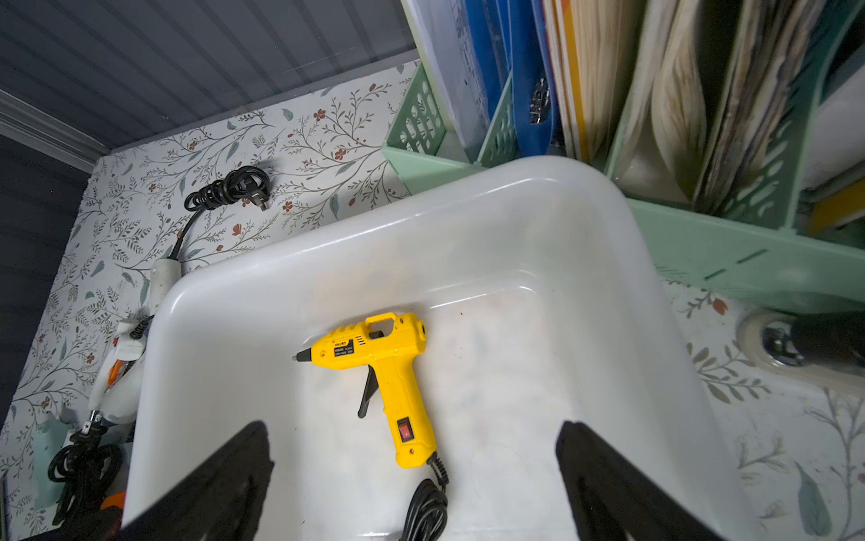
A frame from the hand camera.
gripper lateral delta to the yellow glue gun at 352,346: left 0.060 m
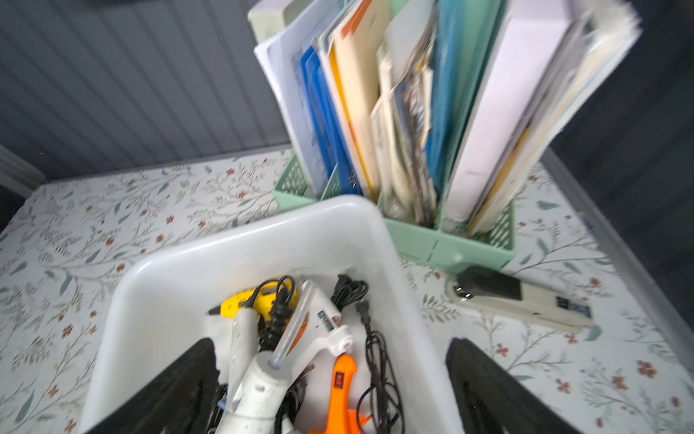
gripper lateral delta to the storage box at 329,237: left 0.012 m
